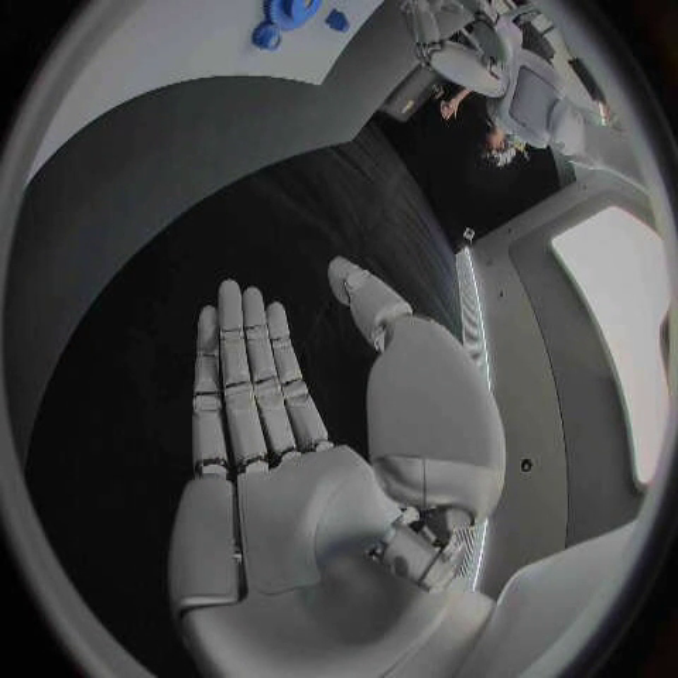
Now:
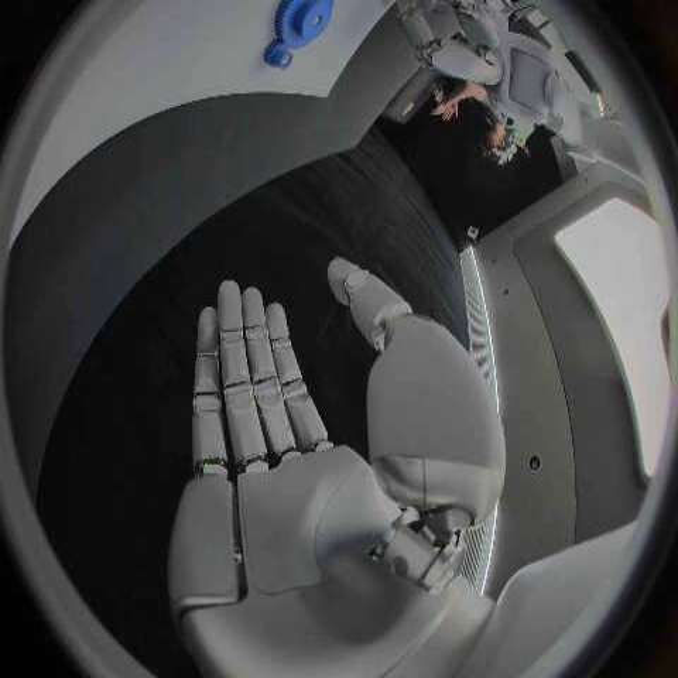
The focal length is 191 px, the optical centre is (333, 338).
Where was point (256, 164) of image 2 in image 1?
[247, 151]
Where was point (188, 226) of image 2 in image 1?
[175, 213]
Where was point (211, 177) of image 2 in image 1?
[198, 162]
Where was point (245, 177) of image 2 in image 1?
[235, 164]
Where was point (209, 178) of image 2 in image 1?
[197, 163]
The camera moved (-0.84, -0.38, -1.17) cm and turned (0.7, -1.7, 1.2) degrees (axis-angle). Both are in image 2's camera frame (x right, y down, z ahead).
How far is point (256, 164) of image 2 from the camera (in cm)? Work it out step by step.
In image 1: (247, 151)
Lens distortion: too large to triangulate
Depth by eye ≈ 23.5 cm
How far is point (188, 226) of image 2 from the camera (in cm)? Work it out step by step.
In image 1: (175, 213)
Lens distortion: too large to triangulate
Depth by eye ≈ 19.5 cm
